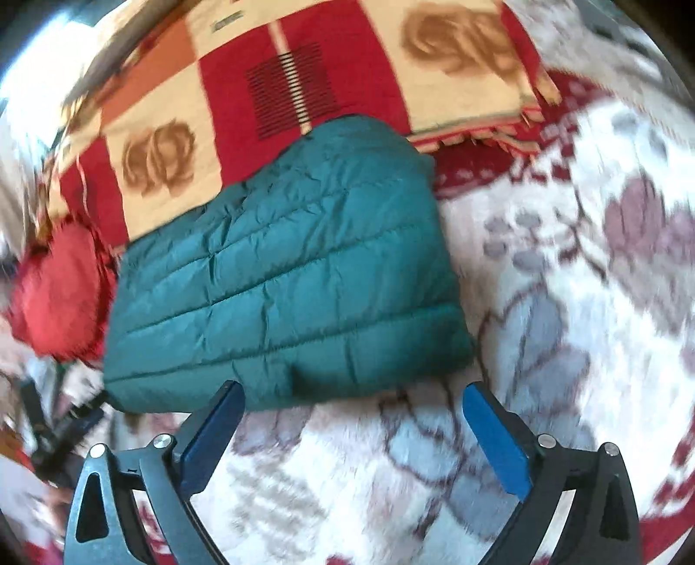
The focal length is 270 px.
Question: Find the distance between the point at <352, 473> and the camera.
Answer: Close to 13.4 cm.

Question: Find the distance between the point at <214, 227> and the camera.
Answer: Close to 20.0 cm.

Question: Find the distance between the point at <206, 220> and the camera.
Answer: Close to 21.7 cm.

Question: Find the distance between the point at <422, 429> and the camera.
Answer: Close to 13.4 cm.

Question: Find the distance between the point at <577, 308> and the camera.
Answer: Close to 12.8 cm.

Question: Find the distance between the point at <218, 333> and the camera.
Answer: Close to 15.9 cm.

